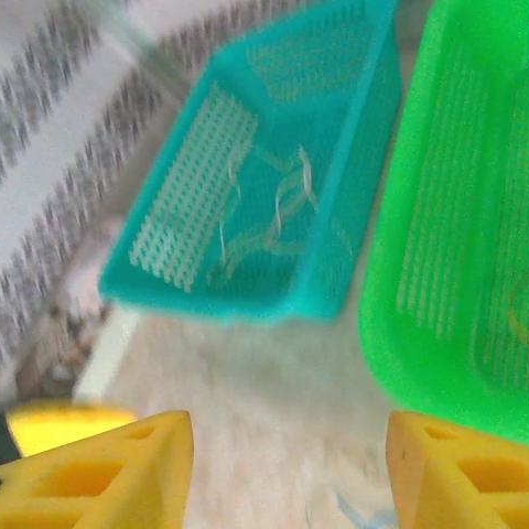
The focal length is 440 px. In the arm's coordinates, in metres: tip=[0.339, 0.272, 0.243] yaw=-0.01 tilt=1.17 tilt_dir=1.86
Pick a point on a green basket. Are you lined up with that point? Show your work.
Green basket: pixel (499, 319)
Going straight down, the gripper lands at: (512, 521)
Error right in the picture ≈ 0.027 m (measured parallel to the ground, though from here the point appears left of the landing spot)
Error up in the picture ≈ 0.120 m
Picture right, in the arm's axes = (cos(yaw), sin(yaw)) = (cos(-0.01), sin(-0.01)) = (1.000, -0.010)
Picture up, in the arm's axes = (-sin(yaw), cos(yaw)) = (0.010, 1.000)
Move = error right × picture right + error up × picture up = 0.027 × (1.000, -0.010) + 0.120 × (0.010, 1.000) = (0.028, 0.120) m
Target = tip + move = (0.339, 0.272) + (0.028, 0.120) = (0.367, 0.392) m
Distance to move = √(0.028² + 0.120²) = 0.123 m
Lined up (within 0.02 m)? 0.123 ≥ 0.02, so no
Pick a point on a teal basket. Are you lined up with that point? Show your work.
Teal basket: pixel (247, 220)
Going straight down, the gripper lands at: (512, 521)
Error right in the picture ≈ -0.197 m
Error up in the picture ≈ 0.313 m
Picture right, in the arm's axes = (cos(yaw), sin(yaw)) = (cos(-0.01), sin(-0.01)) = (1.000, -0.010)
Picture up, in the arm's axes = (-sin(yaw), cos(yaw)) = (0.010, 1.000)
Move = error right × picture right + error up × picture up = -0.197 × (1.000, -0.010) + 0.313 × (0.010, 1.000) = (-0.194, 0.315) m
Target = tip + move = (0.339, 0.272) + (-0.194, 0.315) = (0.145, 0.587) m
Distance to move = √((-0.194)² + 0.315²) = 0.370 m
Lined up (within 0.02 m)? 0.370 ≥ 0.02, so no
